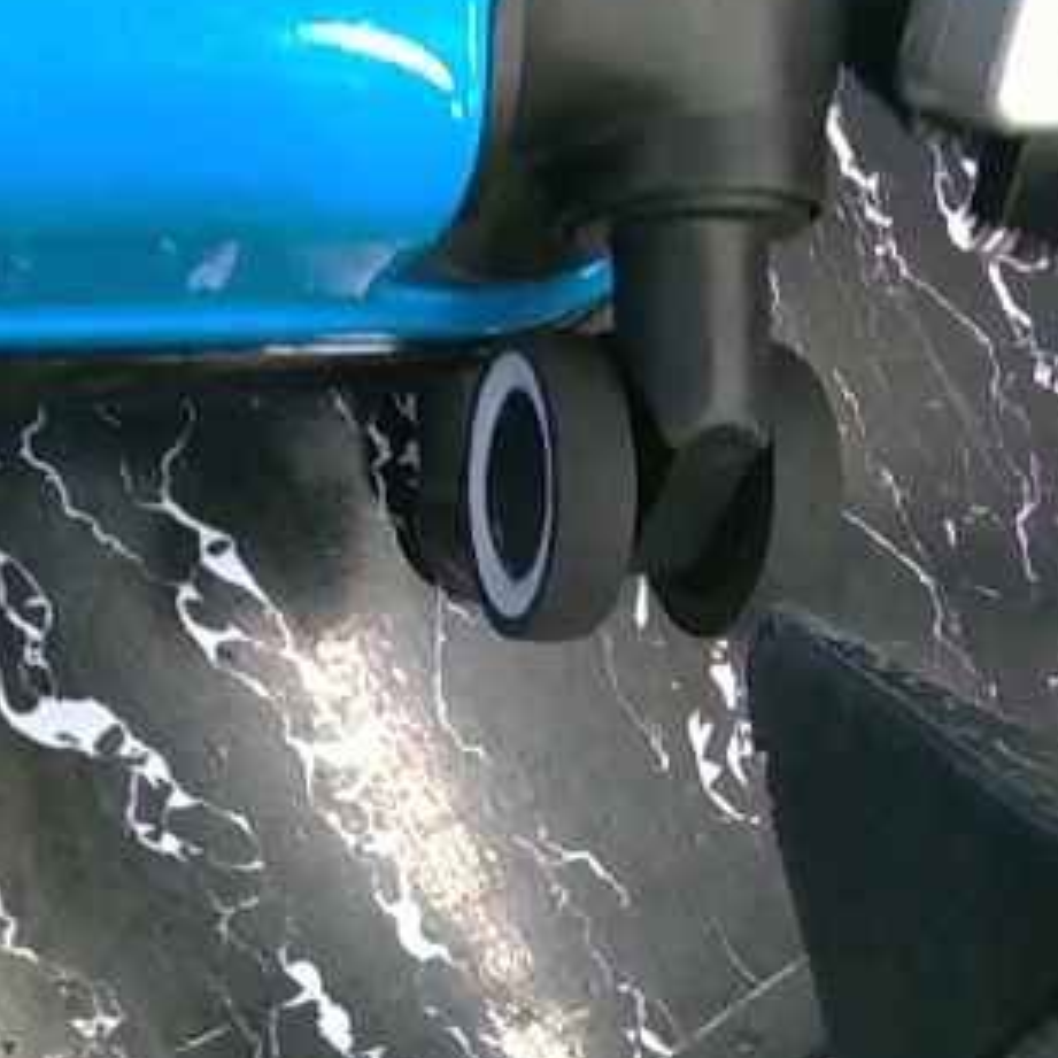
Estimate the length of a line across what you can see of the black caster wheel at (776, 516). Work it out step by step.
Actual size ~ 4.4 cm
Edge pixels: (714, 636), (832, 410)
Apparent size = sqrt((832 - 714)**2 + (636 - 410)**2) = 255 px
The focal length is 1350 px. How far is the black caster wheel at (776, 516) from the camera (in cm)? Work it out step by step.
Distance from the camera = focal length * actual size / apparent size = 1350 * 4.4 / 255 = 23.3 cm
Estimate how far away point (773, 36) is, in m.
0.199
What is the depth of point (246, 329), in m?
0.247
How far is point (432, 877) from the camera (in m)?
0.392
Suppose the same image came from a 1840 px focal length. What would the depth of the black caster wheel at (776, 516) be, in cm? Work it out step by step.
Distance from the camera = focal length * actual size / apparent size = 1840 * 4.4 / 255 = 31.7 cm
